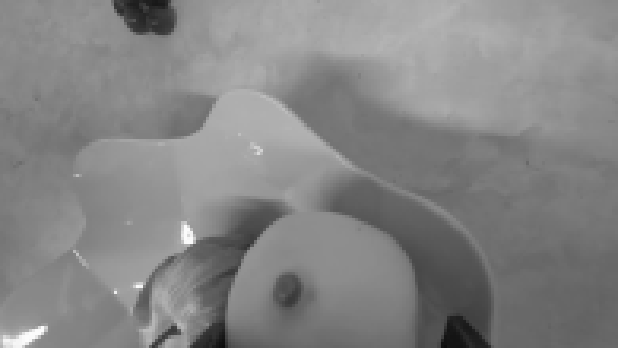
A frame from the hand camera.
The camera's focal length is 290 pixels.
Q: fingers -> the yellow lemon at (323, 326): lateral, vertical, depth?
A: 3mm to the left, 12mm up, 7mm back.
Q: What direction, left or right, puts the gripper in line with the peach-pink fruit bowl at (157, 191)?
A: Left.
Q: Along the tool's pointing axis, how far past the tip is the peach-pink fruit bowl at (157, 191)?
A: About 80mm.
